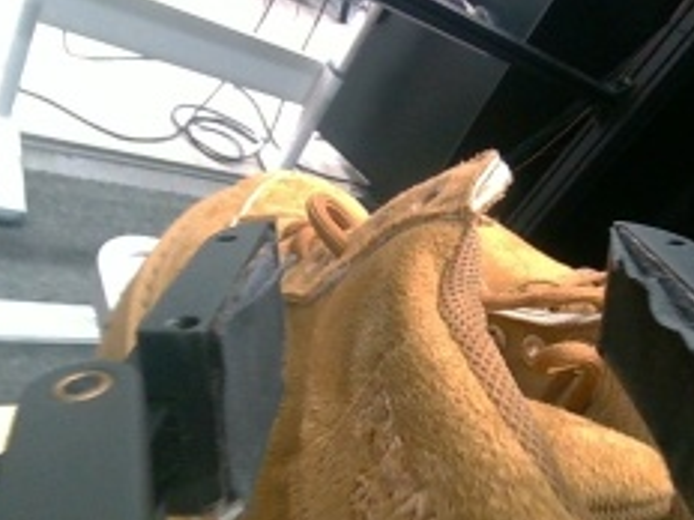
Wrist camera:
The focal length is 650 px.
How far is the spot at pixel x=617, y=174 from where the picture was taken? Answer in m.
1.39 meters
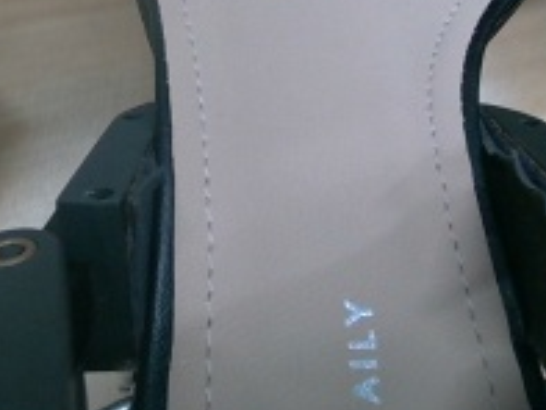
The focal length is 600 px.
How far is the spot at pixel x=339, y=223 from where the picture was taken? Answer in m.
0.09 meters
